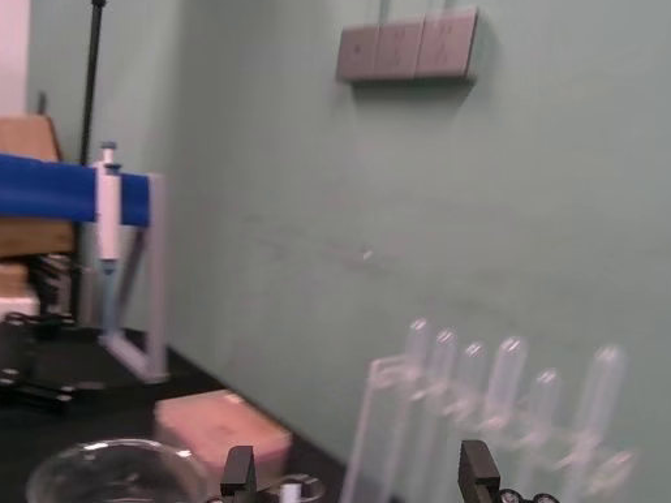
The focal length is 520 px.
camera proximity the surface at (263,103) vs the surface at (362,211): the surface at (362,211)
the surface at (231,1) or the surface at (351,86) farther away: the surface at (231,1)
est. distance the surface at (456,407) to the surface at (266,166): 84.5 cm
